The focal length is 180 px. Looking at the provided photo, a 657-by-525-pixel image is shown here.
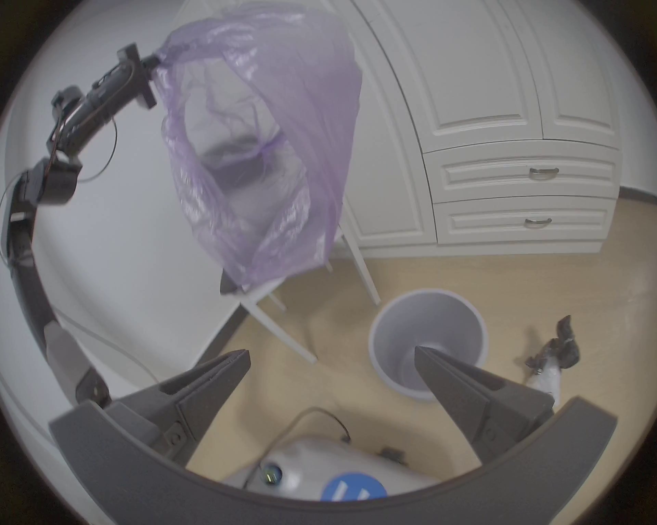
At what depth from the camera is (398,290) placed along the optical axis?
696mm

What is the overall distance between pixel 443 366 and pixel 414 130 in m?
0.613

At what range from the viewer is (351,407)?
1.440 ft

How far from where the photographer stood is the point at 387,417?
375 millimetres

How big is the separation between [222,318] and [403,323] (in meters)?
0.963

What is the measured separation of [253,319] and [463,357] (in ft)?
3.395

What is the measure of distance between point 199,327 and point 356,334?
0.817 meters

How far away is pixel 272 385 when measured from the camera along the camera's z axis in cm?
60.8

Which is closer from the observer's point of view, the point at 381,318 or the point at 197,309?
the point at 381,318

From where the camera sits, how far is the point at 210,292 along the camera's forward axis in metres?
0.866

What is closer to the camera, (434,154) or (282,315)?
(434,154)

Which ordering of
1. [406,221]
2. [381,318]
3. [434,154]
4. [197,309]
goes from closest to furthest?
[381,318] < [434,154] < [406,221] < [197,309]

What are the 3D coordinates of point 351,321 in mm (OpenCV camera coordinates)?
(94, 233, 691)

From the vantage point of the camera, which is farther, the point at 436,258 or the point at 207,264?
the point at 207,264

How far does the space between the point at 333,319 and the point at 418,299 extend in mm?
436

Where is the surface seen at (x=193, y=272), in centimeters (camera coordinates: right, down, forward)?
(-70.2, 5.0, 78.7)

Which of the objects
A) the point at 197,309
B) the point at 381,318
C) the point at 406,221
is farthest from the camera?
the point at 197,309

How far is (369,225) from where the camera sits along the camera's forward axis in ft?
2.527

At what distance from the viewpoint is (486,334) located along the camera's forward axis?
234 millimetres

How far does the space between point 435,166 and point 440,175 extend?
35mm

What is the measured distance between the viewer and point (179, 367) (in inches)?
26.31

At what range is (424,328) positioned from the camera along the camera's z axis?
0.433m

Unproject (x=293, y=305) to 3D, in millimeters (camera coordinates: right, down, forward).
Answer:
(-187, 228, 932)
